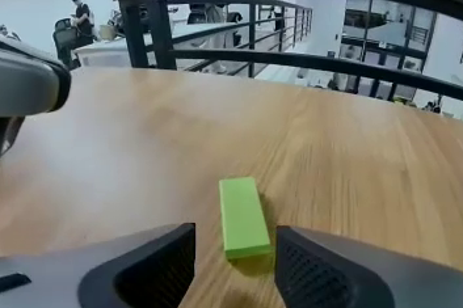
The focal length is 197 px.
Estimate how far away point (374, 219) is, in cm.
13.5
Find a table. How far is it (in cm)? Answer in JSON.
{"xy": [386, 171], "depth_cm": 17.8}
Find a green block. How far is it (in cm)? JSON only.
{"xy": [243, 215], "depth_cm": 13.1}
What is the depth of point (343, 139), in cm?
22.6
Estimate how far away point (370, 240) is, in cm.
12.2
